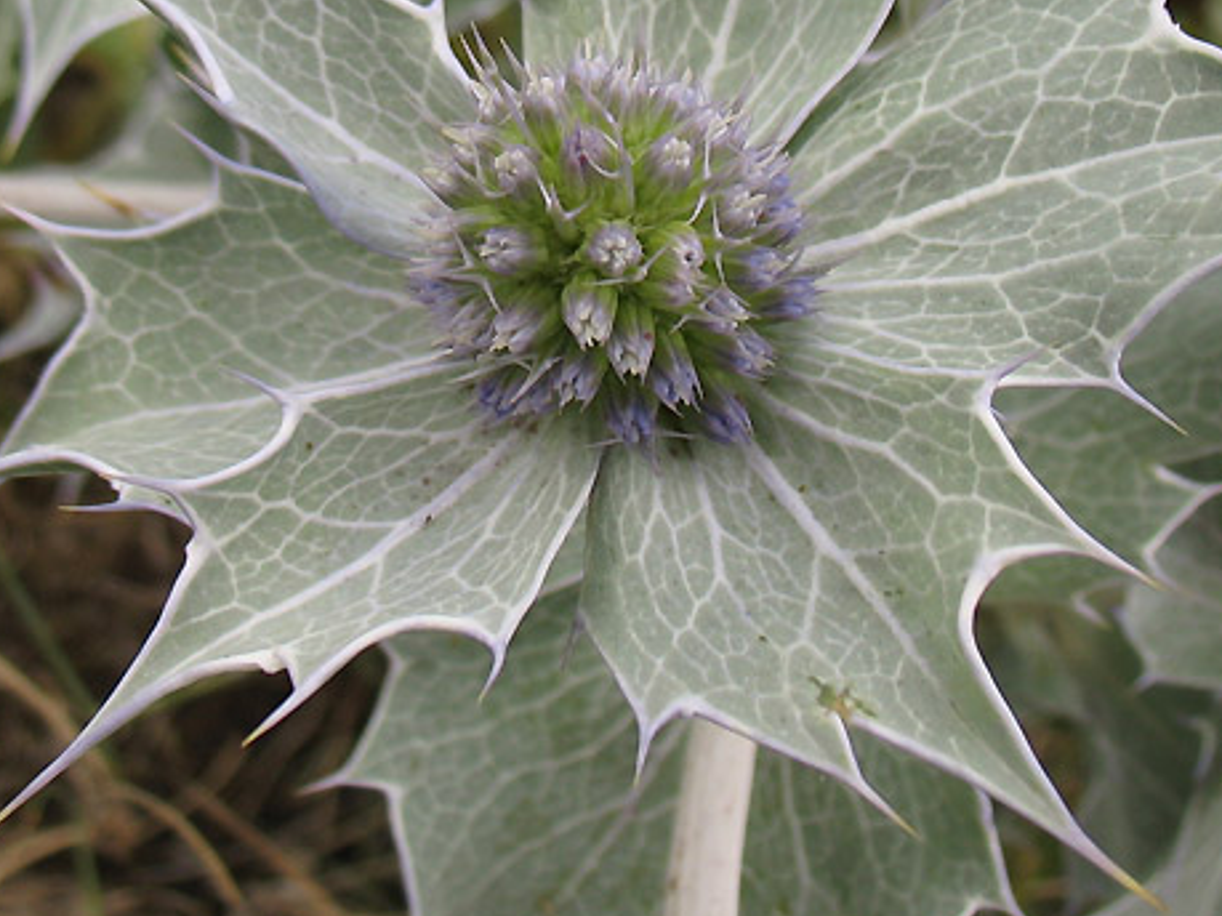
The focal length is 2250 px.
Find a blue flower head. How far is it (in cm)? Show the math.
Location: (611, 251)
Opposite edges: (467, 123), (760, 379)
Span in pixels = √((760 - 467)² + (379 - 123)²) = 389 px
True span ≈ 2.5 cm
Distance from the camera = focal length × true span / span in pixels = 2250 × 2.5 / 389 = 14.5 cm
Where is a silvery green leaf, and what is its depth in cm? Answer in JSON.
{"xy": [1044, 174], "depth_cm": 14.6}
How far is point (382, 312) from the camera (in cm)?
15.7
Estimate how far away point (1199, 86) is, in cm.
14.1
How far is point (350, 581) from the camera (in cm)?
14.1
